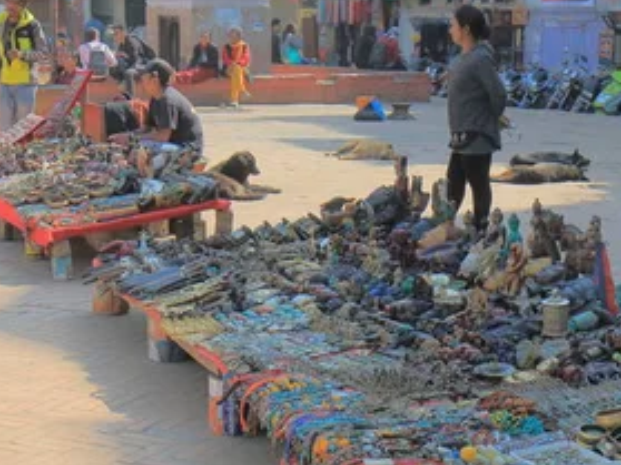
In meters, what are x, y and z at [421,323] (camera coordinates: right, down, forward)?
(0.48, 0.40, 6.25)

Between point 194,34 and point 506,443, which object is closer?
point 506,443

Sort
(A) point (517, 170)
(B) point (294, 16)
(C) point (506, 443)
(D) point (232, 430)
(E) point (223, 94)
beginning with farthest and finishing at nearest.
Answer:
1. (B) point (294, 16)
2. (E) point (223, 94)
3. (A) point (517, 170)
4. (D) point (232, 430)
5. (C) point (506, 443)

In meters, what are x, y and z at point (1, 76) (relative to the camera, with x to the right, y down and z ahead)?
(-2.91, -1.47, 13.53)

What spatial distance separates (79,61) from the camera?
2257cm

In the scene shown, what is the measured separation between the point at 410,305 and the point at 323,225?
6.08ft

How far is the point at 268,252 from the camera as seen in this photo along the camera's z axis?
7825 millimetres

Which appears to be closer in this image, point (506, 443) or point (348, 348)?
point (506, 443)

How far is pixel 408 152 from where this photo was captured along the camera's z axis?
667 inches

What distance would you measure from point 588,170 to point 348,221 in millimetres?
7365

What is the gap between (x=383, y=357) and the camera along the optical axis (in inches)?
227

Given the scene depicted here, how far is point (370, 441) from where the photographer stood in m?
4.66

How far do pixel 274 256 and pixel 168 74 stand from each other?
11.2ft

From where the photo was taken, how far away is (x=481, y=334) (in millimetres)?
5904

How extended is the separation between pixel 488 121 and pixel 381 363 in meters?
3.59

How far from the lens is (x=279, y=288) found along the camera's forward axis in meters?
7.03

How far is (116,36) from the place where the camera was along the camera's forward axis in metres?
22.7

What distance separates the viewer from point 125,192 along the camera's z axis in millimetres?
9733

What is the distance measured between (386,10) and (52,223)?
3691 cm

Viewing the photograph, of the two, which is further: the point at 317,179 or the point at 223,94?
the point at 223,94

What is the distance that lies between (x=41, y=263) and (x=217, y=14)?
49.4 ft

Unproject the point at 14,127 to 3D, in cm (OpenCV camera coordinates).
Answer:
(-266, -94, 1288)

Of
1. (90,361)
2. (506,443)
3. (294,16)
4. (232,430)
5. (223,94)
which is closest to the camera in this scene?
(506,443)
